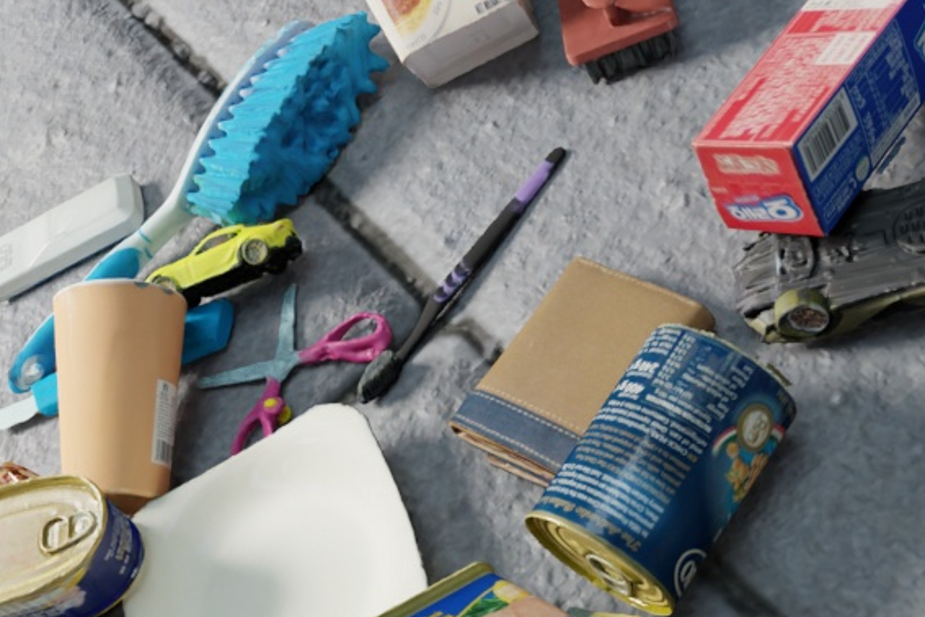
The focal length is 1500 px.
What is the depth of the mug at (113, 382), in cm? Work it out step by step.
Edge pixels: (128, 280), (128, 513)
Physical size parallel to the image plane ≈ 13.4 cm
Size in the image = 513 − 280 = 233 px
Distance = focal length × physical size / size in the image = 1500 × 13.4 / 233 = 86.3 cm
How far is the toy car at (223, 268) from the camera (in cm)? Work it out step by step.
Edge pixels: (146, 282), (292, 222)
Physical size parallel to the image plane ≈ 9.5 cm
Size in the image = √((292 − 146)² + (282 − 222)²) = 158 px
Distance = focal length × physical size / size in the image = 1500 × 9.5 / 158 = 90.2 cm
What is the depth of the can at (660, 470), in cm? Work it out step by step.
Edge pixels: (739, 348), (591, 581)
Physical size parallel to the image plane ≈ 12.3 cm
Size in the image = √((739 − 591)² + (581 − 348)²) = 276 px
Distance = focal length × physical size / size in the image = 1500 × 12.3 / 276 = 66.8 cm
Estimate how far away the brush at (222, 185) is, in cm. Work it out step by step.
Edge pixels: (319, 23), (28, 390)
Physical size parallel to the image plane ≈ 29.7 cm
Size in the image = √((319 − 28)² + (390 − 23)²) = 468 px
Distance = focal length × physical size / size in the image = 1500 × 29.7 / 468 = 95.2 cm
